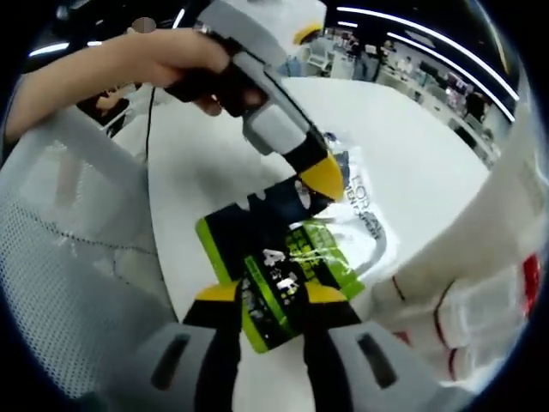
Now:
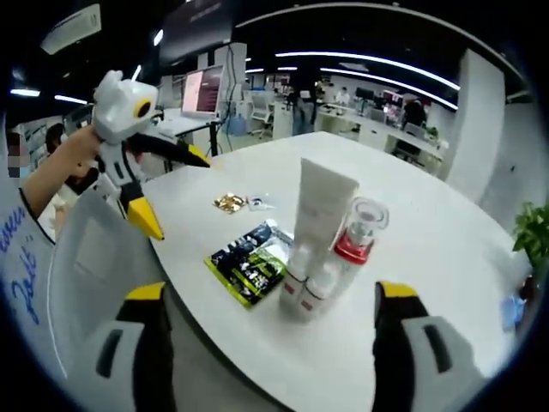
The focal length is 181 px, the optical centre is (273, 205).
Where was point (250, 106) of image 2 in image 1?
[308, 51]
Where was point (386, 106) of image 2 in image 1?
[448, 89]
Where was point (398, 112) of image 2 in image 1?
[459, 99]
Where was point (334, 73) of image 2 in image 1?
[399, 41]
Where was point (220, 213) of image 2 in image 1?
hidden
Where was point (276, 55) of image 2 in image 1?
[338, 8]
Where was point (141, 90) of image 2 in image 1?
moved
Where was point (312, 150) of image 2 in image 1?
[384, 102]
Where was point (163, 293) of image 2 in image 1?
on the gripper
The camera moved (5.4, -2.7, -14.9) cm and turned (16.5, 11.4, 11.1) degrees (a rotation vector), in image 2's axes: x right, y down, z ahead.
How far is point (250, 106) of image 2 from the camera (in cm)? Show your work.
Same point in image 1: (308, 51)
Lens distortion: too large to triangulate
Depth ~ 321.9 cm
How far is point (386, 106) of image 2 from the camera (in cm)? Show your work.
Same point in image 1: (448, 89)
Lens distortion: too large to triangulate
Depth ~ 325.5 cm
